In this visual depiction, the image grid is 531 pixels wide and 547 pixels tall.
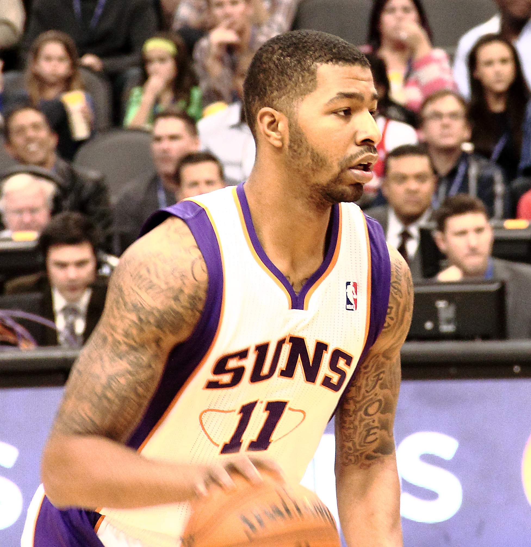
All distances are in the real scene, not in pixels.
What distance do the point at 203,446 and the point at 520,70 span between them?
9.55 metres

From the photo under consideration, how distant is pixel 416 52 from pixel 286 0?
2.18 meters

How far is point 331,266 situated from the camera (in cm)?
477

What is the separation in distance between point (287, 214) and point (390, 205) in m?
7.38

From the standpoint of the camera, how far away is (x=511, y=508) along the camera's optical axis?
7625 mm

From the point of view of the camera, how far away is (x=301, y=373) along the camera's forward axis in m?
4.64

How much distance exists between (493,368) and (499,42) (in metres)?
6.50

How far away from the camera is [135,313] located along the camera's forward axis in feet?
13.8

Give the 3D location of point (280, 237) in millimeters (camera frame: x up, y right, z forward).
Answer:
(88, 38, 4672)

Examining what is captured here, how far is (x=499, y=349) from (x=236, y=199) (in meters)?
3.27

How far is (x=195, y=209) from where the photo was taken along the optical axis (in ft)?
15.1

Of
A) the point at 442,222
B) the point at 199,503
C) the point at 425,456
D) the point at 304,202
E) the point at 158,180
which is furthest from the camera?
the point at 158,180

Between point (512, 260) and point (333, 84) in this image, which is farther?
point (512, 260)

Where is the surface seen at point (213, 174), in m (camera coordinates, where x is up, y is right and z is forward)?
(0.63, -0.33, 12.07)

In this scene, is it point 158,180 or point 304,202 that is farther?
point 158,180

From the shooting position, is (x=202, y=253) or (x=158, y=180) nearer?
(x=202, y=253)

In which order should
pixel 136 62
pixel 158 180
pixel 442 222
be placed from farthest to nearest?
1. pixel 136 62
2. pixel 158 180
3. pixel 442 222

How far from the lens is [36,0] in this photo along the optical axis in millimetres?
18500

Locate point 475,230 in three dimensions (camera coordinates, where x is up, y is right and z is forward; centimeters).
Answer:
(23, 113, 1024)

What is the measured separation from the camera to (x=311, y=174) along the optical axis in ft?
14.6

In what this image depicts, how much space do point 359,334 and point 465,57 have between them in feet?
35.1

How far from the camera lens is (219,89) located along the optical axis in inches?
617

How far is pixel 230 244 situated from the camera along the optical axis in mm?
4504
